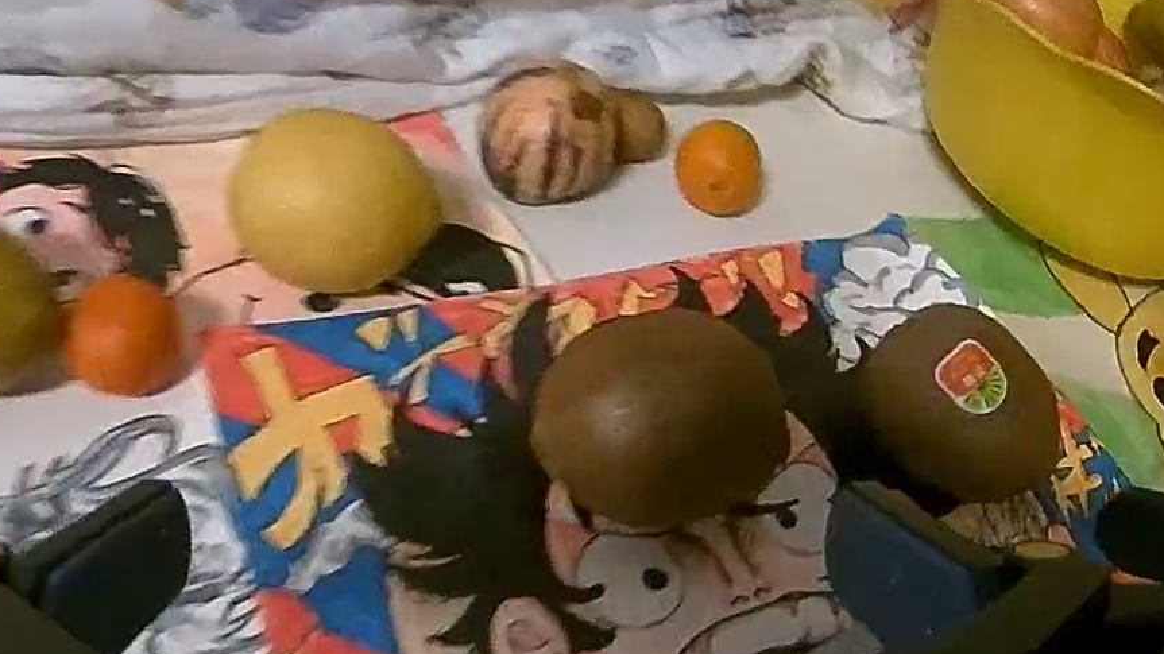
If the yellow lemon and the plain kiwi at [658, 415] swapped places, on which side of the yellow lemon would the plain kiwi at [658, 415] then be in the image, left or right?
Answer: left
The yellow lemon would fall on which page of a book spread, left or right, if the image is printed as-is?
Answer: left
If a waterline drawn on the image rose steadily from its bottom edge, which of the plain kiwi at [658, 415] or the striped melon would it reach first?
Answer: the plain kiwi
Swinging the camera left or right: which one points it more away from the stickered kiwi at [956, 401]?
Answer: left
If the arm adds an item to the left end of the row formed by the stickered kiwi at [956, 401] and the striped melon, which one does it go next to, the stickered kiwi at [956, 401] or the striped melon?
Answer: the striped melon
